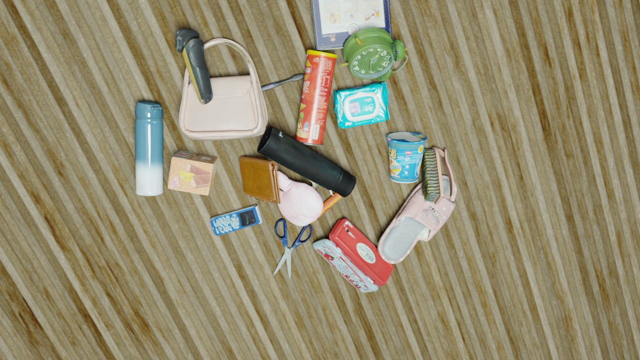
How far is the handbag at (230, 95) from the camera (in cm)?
105.9
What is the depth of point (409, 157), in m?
1.08
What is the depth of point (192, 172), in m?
1.05
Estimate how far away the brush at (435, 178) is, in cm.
113.3
